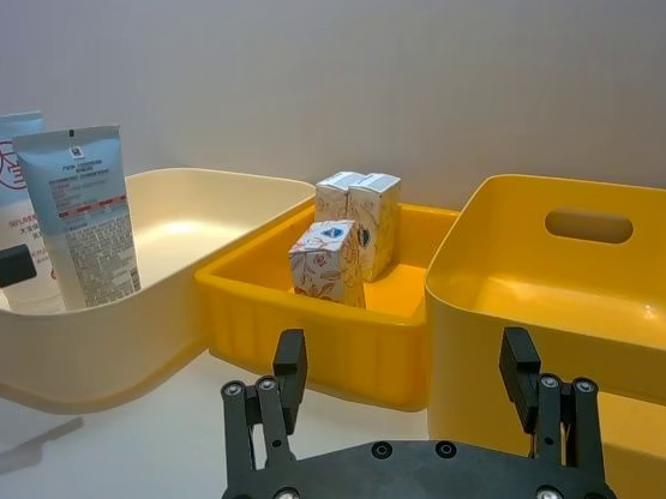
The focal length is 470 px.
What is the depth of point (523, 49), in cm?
44.1
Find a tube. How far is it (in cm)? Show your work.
Pixel: (70, 166)
Endpoints: (40, 223), (128, 211)
Span in the image = √((128 - 40)² + (223 - 211)²) = 89 px
Physical span ≈ 5.8 cm
Distance from the camera = focal length · physical span / span in the image = 470 · 5.8 / 89 = 30.6 cm
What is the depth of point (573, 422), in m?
0.140
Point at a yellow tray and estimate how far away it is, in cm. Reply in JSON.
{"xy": [366, 354], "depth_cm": 31.8}
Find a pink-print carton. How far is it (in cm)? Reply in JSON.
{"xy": [323, 256], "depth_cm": 31.6}
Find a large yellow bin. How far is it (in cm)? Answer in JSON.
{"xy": [630, 282], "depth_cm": 46.3}
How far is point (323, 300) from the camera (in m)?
0.321
